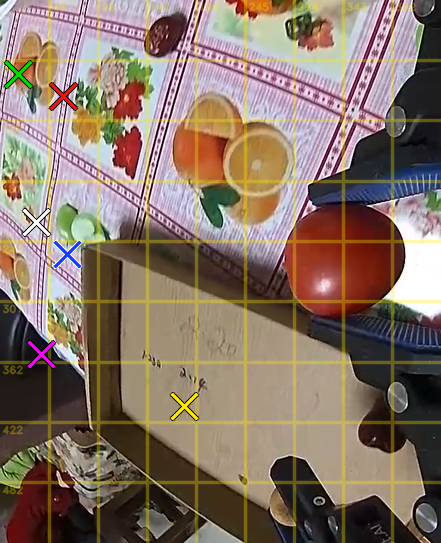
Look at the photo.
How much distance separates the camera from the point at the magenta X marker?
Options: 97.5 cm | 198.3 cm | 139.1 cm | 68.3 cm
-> 139.1 cm
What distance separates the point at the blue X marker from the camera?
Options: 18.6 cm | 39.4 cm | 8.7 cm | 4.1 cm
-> 39.4 cm
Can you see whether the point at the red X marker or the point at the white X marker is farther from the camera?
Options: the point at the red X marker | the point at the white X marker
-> the point at the white X marker
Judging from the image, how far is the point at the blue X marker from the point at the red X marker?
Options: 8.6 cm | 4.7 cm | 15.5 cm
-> 15.5 cm
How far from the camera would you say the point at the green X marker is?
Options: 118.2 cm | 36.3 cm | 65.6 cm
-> 36.3 cm
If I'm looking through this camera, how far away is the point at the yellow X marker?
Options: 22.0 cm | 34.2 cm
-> 34.2 cm
